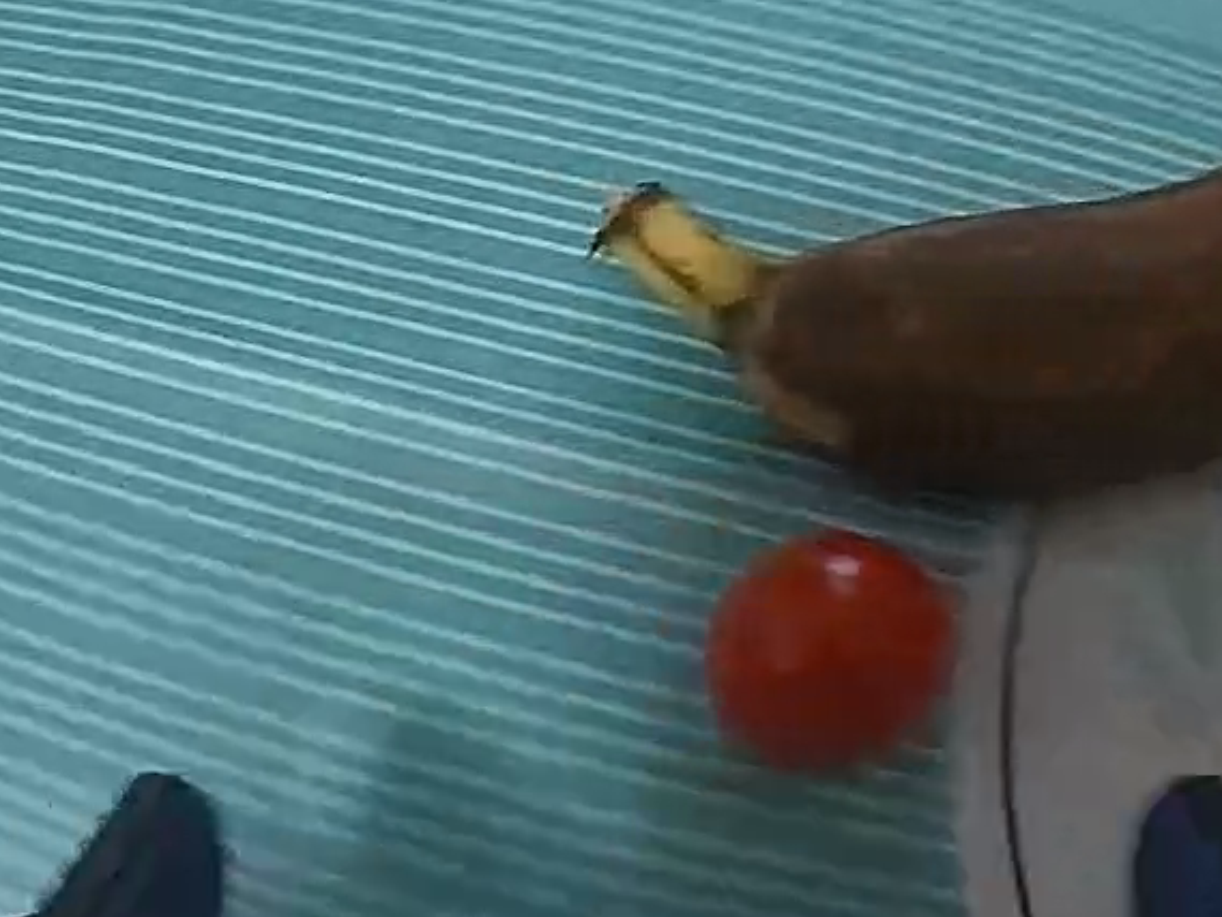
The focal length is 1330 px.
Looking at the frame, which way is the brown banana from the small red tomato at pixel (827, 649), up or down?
up
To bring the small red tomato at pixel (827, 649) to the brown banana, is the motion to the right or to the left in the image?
right
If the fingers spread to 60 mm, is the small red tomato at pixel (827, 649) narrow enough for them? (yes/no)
yes
